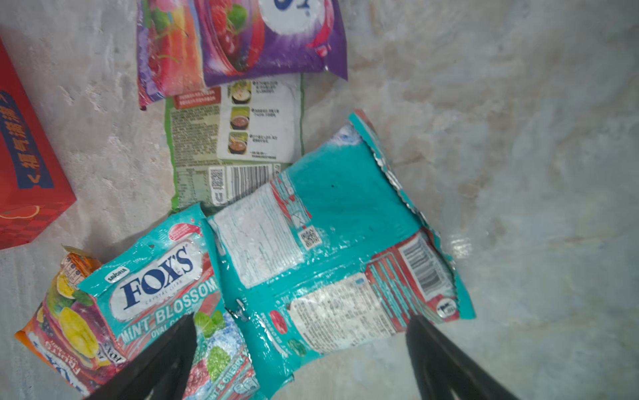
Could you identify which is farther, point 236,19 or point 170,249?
point 170,249

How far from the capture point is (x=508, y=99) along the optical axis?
5.12 inches

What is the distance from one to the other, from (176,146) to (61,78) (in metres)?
0.161

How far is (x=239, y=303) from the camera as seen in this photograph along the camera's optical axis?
0.170 m

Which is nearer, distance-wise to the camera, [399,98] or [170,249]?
[399,98]

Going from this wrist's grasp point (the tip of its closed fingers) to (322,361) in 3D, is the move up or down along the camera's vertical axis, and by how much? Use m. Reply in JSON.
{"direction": "down", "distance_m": 0.075}

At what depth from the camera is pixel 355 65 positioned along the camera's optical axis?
15.1cm

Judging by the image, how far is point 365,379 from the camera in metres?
0.176

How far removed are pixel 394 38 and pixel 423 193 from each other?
95 millimetres

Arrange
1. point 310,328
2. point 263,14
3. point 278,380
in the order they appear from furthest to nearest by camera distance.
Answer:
point 278,380
point 310,328
point 263,14

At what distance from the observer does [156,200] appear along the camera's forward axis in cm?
21.3

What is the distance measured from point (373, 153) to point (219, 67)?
109mm

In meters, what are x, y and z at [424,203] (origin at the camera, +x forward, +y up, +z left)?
(0.150, -0.002, -0.082)

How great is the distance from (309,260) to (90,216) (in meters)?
0.252

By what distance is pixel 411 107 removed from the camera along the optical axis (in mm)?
145

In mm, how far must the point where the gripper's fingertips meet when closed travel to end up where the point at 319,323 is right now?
62

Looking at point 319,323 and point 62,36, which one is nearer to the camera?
point 319,323

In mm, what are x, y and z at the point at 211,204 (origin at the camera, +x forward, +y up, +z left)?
(187, -3, 75)

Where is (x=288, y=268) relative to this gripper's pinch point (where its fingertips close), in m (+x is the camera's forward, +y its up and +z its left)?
(0.055, 0.008, 0.008)

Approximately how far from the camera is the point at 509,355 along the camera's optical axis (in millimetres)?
146

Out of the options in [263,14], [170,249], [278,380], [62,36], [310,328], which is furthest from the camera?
[62,36]

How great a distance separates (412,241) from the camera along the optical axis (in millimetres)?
128

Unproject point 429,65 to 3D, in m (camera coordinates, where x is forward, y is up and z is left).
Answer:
(0.139, 0.078, -0.079)

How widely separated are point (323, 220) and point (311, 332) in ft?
0.244

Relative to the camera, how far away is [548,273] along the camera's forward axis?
135 millimetres

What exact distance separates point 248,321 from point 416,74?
0.200 metres

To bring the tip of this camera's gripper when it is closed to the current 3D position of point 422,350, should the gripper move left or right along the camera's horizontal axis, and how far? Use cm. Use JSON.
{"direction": "right", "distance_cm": 4.6}
